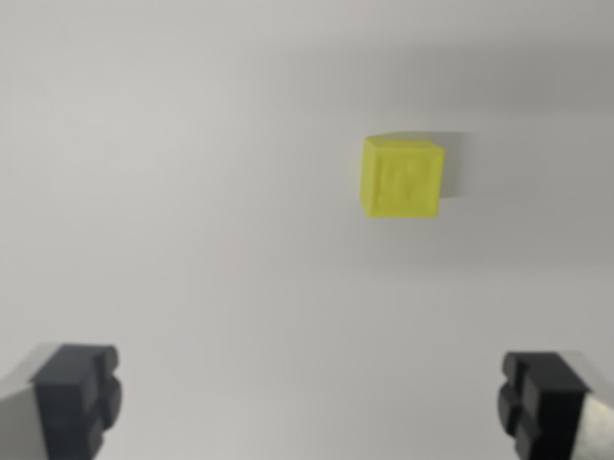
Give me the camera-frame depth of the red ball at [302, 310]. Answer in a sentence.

I can't answer that: there isn't a red ball in the photo.

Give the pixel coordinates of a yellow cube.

[403, 177]

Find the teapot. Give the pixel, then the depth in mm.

I can't answer that: there isn't a teapot in the photo.

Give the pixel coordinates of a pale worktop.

[192, 192]

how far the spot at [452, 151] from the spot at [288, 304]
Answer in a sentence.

The distance is about 200 mm.

